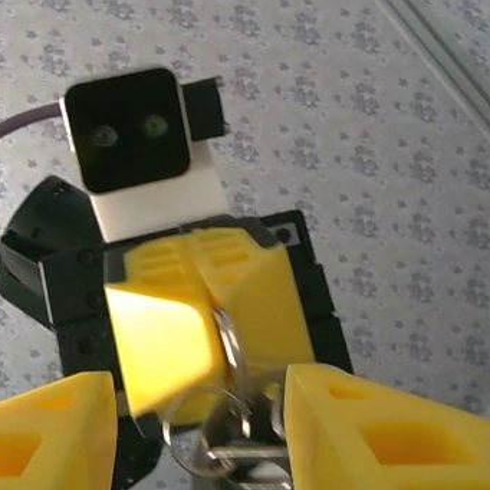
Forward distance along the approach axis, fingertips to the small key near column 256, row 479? 1.6 centimeters
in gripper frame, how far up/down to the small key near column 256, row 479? down: 4.3 centimeters
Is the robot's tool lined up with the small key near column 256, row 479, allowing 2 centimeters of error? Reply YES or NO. NO
